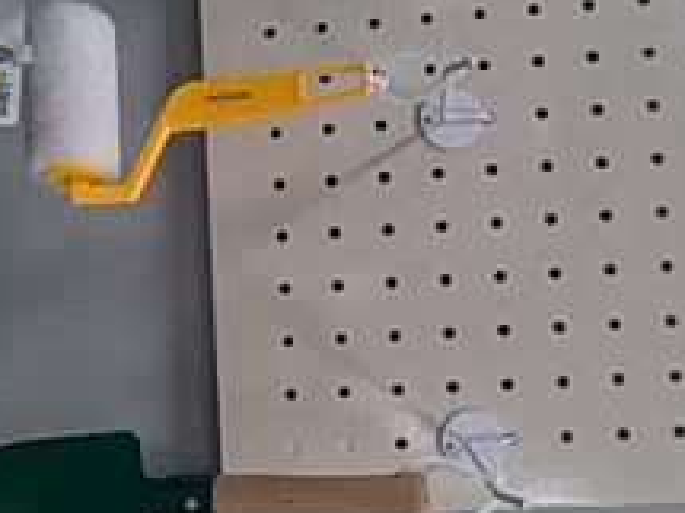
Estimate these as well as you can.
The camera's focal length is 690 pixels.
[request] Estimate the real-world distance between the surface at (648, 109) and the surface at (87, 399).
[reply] Roughly 35.7 cm.
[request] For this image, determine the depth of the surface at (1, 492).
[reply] Roughly 27.2 cm from the viewpoint.
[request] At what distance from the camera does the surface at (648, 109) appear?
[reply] Maybe 40.1 cm.
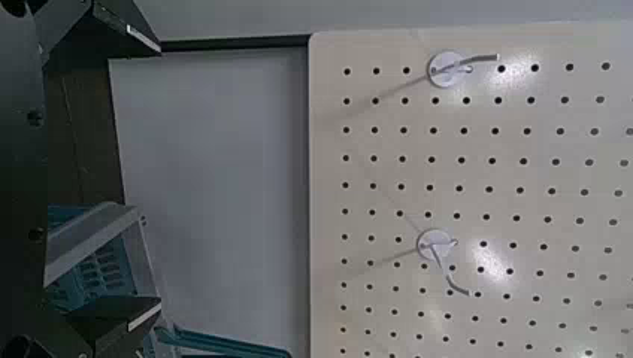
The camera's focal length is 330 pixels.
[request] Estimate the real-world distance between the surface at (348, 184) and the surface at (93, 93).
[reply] Roughly 31.8 cm.
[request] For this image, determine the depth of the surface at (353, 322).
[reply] Roughly 37.6 cm from the viewpoint.
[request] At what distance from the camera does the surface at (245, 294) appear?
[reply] Maybe 42.7 cm.
